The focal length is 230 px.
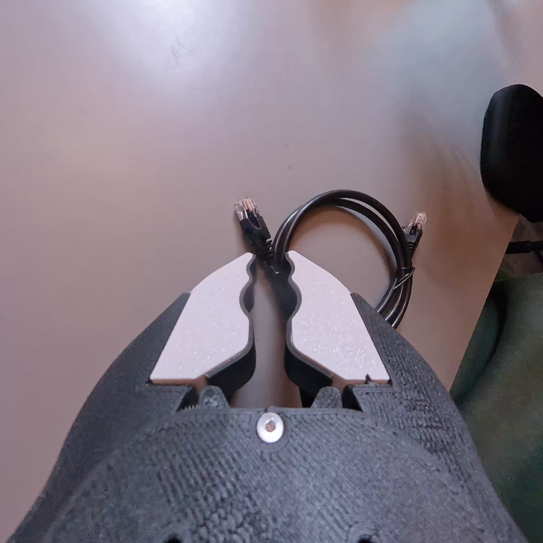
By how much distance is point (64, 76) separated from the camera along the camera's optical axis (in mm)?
111

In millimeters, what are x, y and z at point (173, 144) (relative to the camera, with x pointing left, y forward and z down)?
(56, 130, -73)

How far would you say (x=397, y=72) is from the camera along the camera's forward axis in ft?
0.66

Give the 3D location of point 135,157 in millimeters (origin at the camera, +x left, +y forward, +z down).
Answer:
(73, 123, -61)

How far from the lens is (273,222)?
0.15 metres

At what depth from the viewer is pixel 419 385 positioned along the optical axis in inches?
2.45

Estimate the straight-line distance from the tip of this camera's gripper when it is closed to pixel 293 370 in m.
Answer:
0.08

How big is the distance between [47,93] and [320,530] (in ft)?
0.61

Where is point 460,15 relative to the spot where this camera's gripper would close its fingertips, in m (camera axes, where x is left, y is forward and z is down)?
(-0.196, 0.092, -0.257)

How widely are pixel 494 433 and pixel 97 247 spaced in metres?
0.34

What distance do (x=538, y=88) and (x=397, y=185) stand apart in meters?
0.31

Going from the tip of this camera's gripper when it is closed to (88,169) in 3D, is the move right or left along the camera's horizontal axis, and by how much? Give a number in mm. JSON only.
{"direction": "left", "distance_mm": 92}

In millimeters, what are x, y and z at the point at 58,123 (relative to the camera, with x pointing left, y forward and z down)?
(103, 110, -72)

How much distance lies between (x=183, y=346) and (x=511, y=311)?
0.33 m

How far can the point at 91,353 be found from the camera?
0.375 feet

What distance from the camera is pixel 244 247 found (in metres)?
0.15

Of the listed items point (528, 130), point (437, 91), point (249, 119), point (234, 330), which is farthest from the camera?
point (528, 130)

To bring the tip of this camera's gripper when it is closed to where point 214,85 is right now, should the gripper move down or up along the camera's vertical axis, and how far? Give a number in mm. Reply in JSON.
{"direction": "up", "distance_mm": 105}

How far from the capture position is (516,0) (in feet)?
0.92

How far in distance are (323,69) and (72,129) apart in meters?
0.17

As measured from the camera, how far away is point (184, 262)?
0.13 m

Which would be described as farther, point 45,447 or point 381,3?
point 381,3

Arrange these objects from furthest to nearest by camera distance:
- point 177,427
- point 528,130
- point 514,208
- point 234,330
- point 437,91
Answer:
point 514,208 → point 528,130 → point 437,91 → point 234,330 → point 177,427

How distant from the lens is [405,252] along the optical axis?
0.610 feet

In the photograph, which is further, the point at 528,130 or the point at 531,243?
the point at 531,243

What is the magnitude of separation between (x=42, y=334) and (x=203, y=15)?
0.649 ft

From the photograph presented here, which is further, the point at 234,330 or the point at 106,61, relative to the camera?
the point at 106,61
